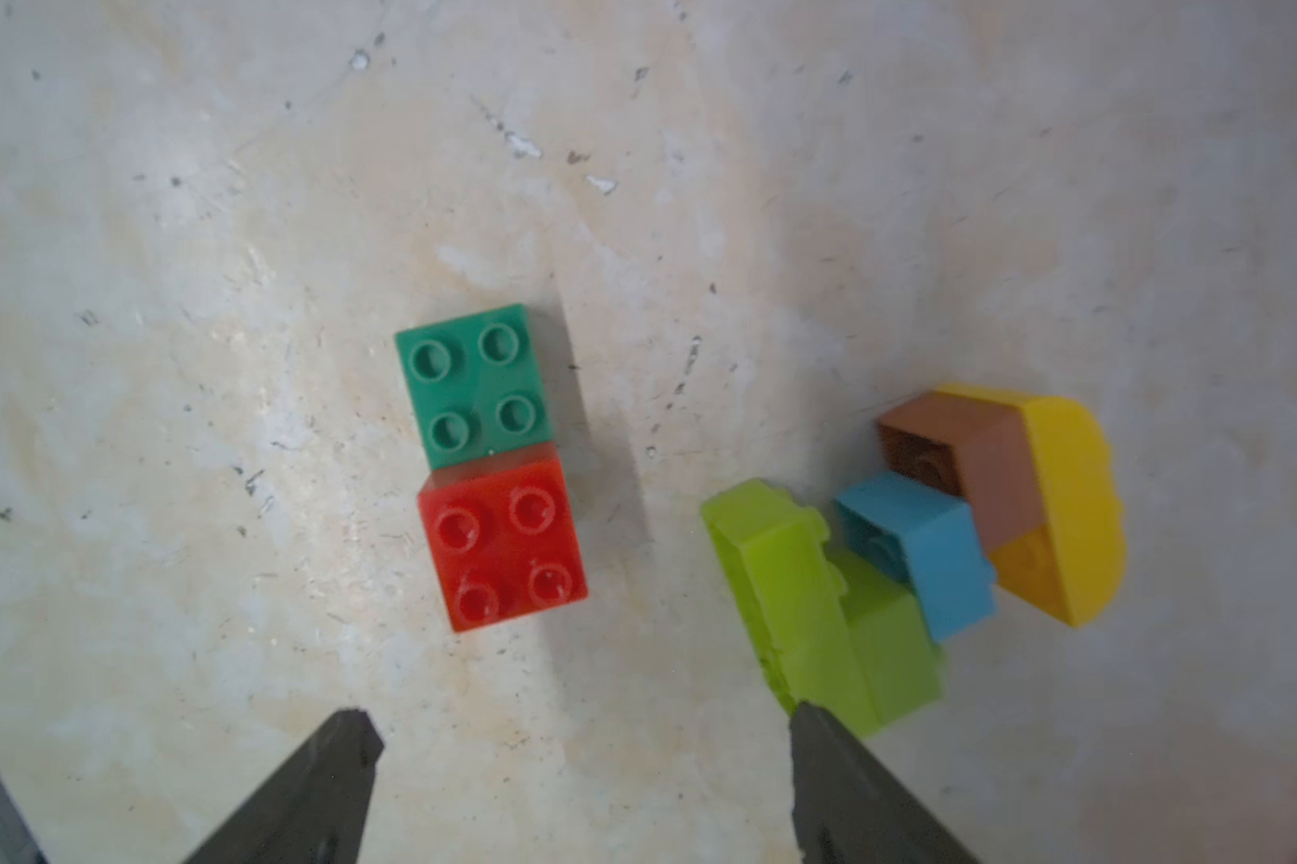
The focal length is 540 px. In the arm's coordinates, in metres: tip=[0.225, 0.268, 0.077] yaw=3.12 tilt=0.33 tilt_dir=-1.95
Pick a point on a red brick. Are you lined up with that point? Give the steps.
Red brick: pixel (503, 541)
Where the gripper would land: (562, 566)
Error right in the image: about -0.015 m
Error up in the image: about 0.022 m
Image right, in the arm's axes = (cos(yaw), sin(yaw)) = (cos(3.12), sin(3.12)) = (-1.000, 0.022)
Image up, in the arm's axes = (-sin(yaw), cos(yaw)) = (-0.022, -1.000)
Move = error right * image right + error up * image up = -0.015 * (-1.000, 0.022) + 0.022 * (-0.022, -1.000) = (0.015, -0.022) m
New position = tip + move = (0.225, 0.268) + (0.015, -0.022) = (0.240, 0.246) m
Length of the move = sqrt(0.015^2 + (-0.022)^2) = 0.027 m
Lined up (within 0.02 m)? 0.027 >= 0.02, so no
